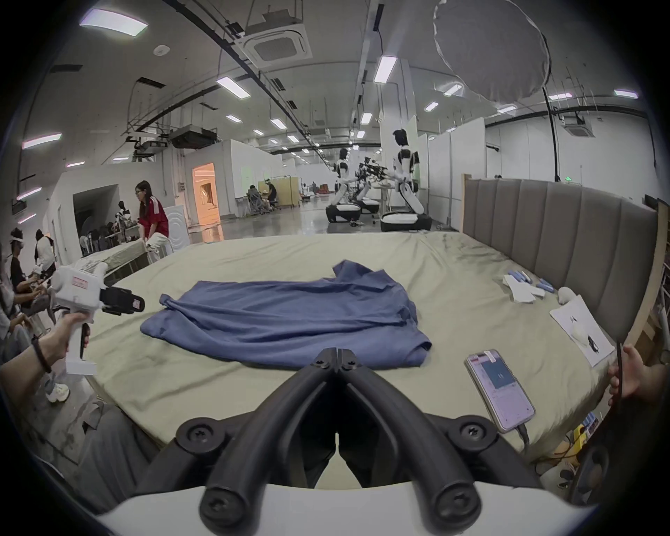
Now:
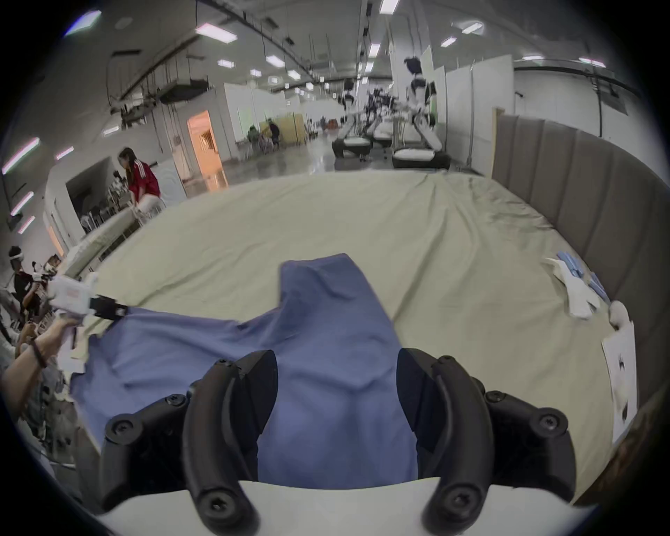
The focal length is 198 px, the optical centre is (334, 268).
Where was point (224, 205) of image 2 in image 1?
[251, 251]
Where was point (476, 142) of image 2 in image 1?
[454, 203]
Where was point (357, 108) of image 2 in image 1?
[350, 176]
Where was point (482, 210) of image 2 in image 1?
[451, 254]
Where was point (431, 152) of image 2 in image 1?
[415, 215]
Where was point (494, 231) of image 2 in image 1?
[458, 266]
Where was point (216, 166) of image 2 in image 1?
[213, 219]
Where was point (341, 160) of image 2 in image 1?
[334, 224]
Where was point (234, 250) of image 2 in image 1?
[278, 279]
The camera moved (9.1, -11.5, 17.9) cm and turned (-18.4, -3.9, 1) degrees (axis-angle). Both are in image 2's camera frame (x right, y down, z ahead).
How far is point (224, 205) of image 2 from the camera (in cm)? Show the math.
Same point in image 1: (251, 251)
Lens distortion: too large to triangulate
Estimated depth ~ 69.8 cm
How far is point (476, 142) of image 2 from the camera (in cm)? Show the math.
Same point in image 1: (454, 203)
Lens distortion: too large to triangulate
Estimated depth ~ 206.8 cm
